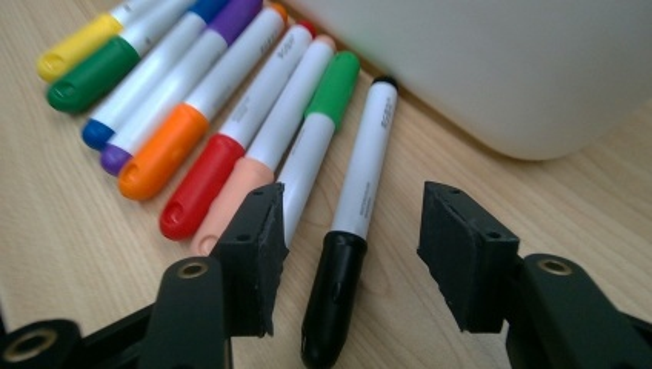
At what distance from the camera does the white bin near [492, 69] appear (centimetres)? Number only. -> 13.1
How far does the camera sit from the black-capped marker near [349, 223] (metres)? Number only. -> 0.127
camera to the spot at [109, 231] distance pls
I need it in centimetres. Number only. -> 13.9
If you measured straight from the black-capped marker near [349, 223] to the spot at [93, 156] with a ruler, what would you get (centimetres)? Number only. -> 12.4
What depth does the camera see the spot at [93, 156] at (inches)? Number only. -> 6.1
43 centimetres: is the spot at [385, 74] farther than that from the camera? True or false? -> false
